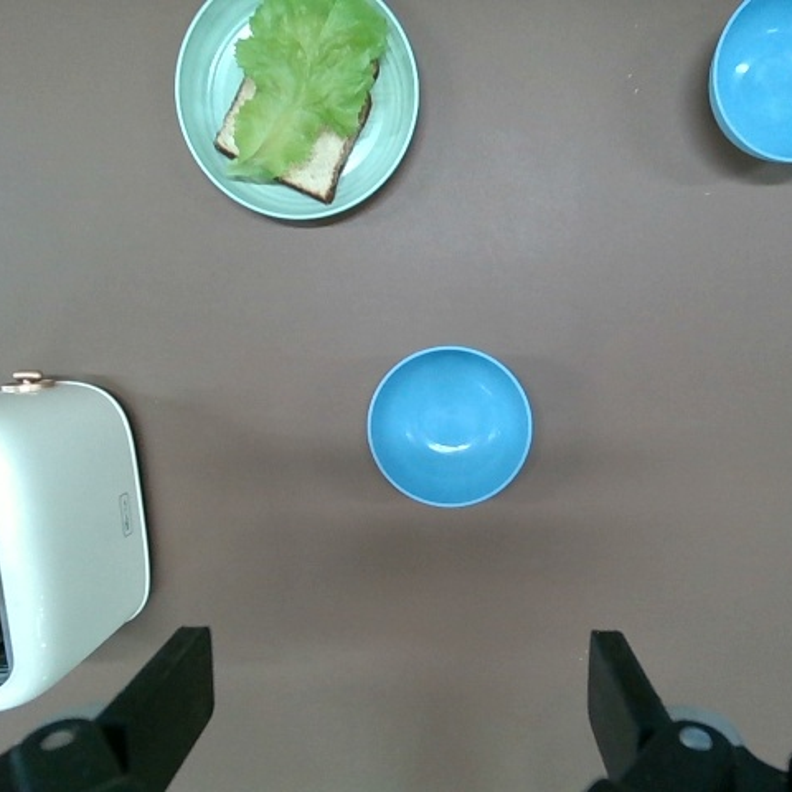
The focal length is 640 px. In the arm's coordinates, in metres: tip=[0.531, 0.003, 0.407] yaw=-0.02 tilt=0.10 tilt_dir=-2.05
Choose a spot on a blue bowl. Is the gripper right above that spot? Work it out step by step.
Blue bowl: at (447, 429)
Spot straight below the gripper: (452, 394)
Error right in the image ≈ -0.005 m
Error up in the image ≈ -0.031 m
Image right, in the arm's axes = (cos(yaw), sin(yaw)) = (cos(-0.02), sin(-0.02)) = (1.000, -0.020)
Image up, in the arm's axes = (-sin(yaw), cos(yaw)) = (0.020, 1.000)
Move = error right × image right + error up × image up = -0.005 × (1.000, -0.020) + (-0.031) × (0.020, 1.000) = (-0.006, -0.031) m
Target = tip + move = (0.531, 0.003) + (-0.006, -0.031) = (0.525, -0.028) m
Distance to move = √((-0.006)² + (-0.031)²) = 0.032 m
Lined up (within 0.02 m)? 0.032 ≥ 0.02, so no
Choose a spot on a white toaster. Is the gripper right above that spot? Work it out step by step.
White toaster: at (27, 490)
Spot straight below the gripper: (452, 394)
Error right in the image ≈ -0.285 m
Error up in the image ≈ -0.039 m
Image right, in the arm's axes = (cos(yaw), sin(yaw)) = (cos(-0.02), sin(-0.02)) = (1.000, -0.020)
Image up, in the arm's axes = (-sin(yaw), cos(yaw)) = (0.020, 1.000)
Move = error right × image right + error up × image up = -0.285 × (1.000, -0.020) + (-0.039) × (0.020, 1.000) = (-0.286, -0.033) m
Target = tip + move = (0.531, 0.003) + (-0.286, -0.033) = (0.245, -0.030) m
Distance to move = √((-0.286)² + (-0.033)²) = 0.288 m
Lined up (within 0.02 m)? 0.288 ≥ 0.02, so no
